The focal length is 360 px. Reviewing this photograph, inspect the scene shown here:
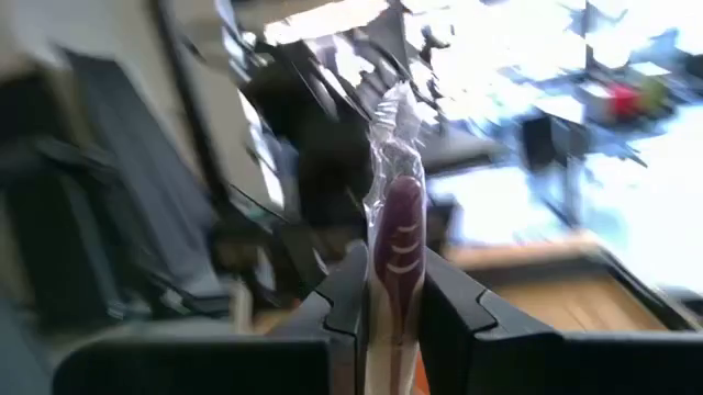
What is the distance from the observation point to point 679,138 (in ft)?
10.218

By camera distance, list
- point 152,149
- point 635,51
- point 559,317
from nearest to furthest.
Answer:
point 559,317, point 152,149, point 635,51

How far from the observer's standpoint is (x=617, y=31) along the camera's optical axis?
3.184 metres

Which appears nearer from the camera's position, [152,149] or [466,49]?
[152,149]

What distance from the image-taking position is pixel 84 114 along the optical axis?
2.326 meters

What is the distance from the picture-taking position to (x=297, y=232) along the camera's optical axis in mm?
264

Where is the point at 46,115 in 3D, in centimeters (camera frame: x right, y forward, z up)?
(-195.7, 220.6, 51.2)

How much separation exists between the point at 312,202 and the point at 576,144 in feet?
9.189

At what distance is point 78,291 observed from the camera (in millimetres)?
2384

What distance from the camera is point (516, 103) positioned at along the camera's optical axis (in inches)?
138.54

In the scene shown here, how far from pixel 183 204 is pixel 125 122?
801 millimetres

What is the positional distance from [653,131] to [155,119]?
4300 millimetres

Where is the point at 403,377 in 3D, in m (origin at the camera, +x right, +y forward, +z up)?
(0.011, 0.088, -0.045)

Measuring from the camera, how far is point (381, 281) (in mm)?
80

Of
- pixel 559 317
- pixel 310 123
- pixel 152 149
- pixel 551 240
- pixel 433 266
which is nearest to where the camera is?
pixel 433 266

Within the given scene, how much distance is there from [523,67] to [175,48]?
3.553 m

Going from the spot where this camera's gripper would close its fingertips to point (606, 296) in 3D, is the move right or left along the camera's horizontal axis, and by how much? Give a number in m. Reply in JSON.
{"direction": "right", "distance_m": 0.432}

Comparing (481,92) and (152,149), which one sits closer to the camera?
(152,149)

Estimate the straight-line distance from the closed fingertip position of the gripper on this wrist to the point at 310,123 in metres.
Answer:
0.189

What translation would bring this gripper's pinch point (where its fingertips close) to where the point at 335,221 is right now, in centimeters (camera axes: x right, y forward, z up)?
(-2.8, 15.6, 0.1)

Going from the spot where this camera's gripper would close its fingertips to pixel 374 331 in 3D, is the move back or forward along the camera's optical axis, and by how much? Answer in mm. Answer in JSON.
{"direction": "back", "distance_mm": 26}

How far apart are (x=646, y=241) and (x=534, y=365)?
278.4 cm

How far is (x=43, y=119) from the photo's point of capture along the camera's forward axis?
219.8 cm

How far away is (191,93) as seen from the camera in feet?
2.058

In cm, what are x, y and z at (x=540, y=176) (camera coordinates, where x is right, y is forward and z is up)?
(177.8, 345.0, 20.7)

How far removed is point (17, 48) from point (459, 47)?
3.384 m

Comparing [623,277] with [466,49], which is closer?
[623,277]
